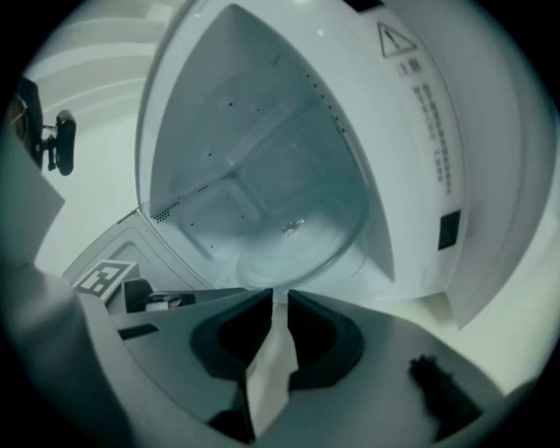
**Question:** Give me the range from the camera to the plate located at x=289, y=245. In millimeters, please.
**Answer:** 222

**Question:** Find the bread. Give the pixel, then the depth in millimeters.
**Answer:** not in view

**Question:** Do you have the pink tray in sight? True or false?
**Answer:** false

